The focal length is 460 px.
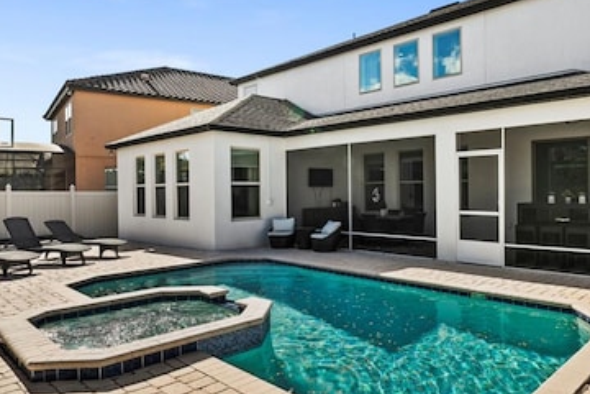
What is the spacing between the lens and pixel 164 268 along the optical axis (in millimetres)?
10625

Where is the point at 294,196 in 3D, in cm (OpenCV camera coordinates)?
(7, -6, 1614)

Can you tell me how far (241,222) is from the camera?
13.5 m

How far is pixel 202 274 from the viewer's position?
10.6 metres

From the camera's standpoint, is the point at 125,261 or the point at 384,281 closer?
the point at 384,281

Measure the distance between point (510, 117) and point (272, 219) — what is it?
753 centimetres

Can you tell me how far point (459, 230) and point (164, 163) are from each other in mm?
9637

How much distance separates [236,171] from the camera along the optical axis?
13525mm

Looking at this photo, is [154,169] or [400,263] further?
[154,169]

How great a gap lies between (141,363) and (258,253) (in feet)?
24.9

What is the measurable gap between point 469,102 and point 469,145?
11.9ft

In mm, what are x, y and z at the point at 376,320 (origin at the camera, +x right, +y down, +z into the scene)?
(1228, 1803, 6799)

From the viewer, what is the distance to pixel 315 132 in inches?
508

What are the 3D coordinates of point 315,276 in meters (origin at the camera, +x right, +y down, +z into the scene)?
(0.49, 1.66, 9.91)

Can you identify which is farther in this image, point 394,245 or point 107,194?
point 107,194

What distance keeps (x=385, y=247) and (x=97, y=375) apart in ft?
30.8

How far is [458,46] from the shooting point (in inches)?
468

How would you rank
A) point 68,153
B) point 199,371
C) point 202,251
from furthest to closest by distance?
1. point 68,153
2. point 202,251
3. point 199,371

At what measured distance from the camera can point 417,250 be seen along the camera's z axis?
39.8ft

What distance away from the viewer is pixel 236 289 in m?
9.16

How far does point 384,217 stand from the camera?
1298 cm

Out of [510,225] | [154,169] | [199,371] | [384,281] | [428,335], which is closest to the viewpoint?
[199,371]

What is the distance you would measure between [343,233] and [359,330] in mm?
6745
